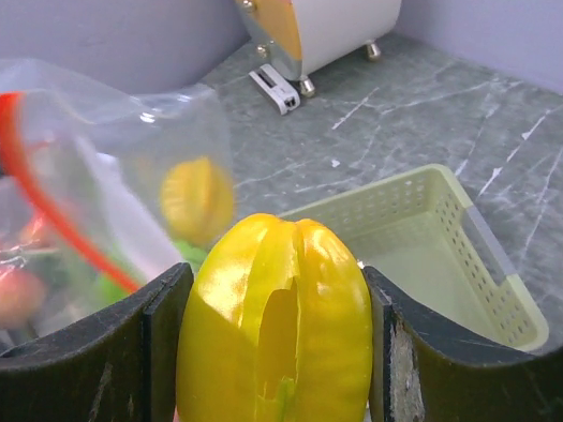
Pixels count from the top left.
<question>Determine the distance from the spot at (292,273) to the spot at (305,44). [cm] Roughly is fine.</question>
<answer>50 cm</answer>
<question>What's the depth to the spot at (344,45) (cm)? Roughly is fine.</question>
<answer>60 cm</answer>
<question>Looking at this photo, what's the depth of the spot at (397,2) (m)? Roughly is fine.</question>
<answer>0.58 m</answer>
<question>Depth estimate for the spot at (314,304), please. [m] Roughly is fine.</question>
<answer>0.11 m</answer>
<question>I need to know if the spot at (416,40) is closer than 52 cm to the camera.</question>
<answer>No</answer>
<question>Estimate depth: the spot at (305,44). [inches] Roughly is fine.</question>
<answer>22 in</answer>
